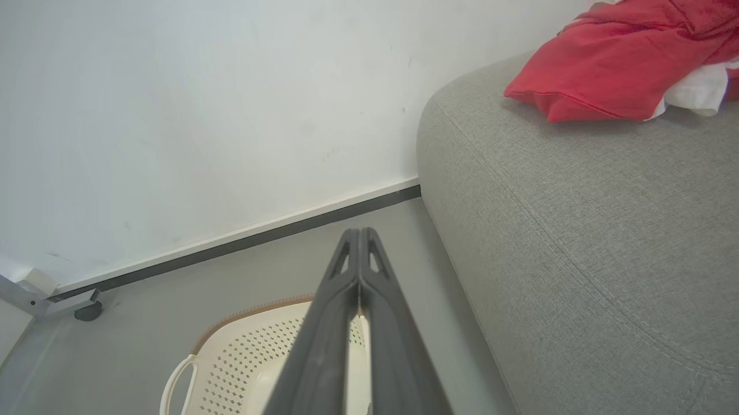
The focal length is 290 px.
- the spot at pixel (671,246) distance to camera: 19.2 centimeters.
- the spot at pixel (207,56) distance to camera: 52.0 centimeters.
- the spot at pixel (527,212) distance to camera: 27.3 centimeters.
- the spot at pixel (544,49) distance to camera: 29.9 centimeters.
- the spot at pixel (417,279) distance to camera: 62.3 centimeters.
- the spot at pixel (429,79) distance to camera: 60.1 centimeters.
